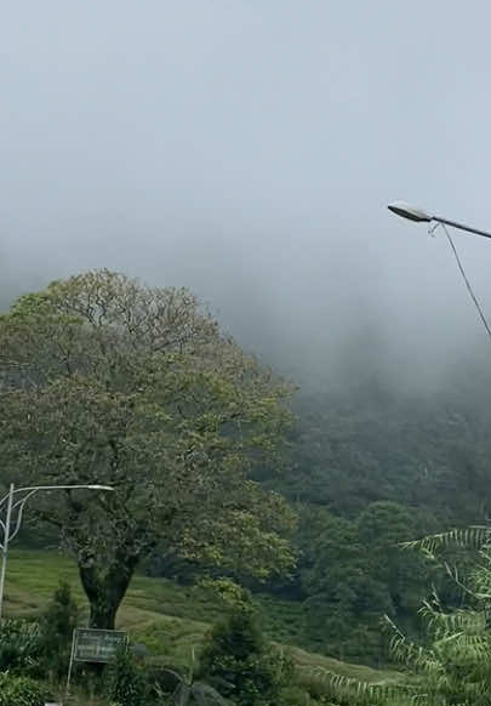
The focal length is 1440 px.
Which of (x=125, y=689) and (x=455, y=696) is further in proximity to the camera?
(x=125, y=689)

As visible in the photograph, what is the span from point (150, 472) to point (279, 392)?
6937mm

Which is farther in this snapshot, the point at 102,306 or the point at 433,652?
the point at 102,306

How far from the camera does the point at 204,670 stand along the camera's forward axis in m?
54.0

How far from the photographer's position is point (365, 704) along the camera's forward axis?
207 ft

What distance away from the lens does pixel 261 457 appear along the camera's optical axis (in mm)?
50613

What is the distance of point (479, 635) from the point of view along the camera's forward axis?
94.0ft

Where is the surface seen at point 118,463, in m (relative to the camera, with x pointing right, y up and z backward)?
(-4.18, -3.65, -47.67)

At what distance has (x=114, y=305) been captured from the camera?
50158 mm

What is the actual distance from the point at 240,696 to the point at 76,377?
1423 cm

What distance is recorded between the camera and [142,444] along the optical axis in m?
47.0

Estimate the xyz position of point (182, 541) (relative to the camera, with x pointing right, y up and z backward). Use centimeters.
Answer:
(-206, -618, -4739)

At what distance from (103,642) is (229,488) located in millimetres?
6627

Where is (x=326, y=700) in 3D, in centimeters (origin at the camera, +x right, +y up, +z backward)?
(356, -1522, -6300)

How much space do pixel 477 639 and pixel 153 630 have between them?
39299 millimetres

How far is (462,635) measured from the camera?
93.0ft

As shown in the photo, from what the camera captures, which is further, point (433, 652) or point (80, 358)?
point (80, 358)

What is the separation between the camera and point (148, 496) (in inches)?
1867

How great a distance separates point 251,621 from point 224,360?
415 inches

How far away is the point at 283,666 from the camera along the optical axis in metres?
60.1

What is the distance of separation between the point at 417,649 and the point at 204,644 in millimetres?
26940
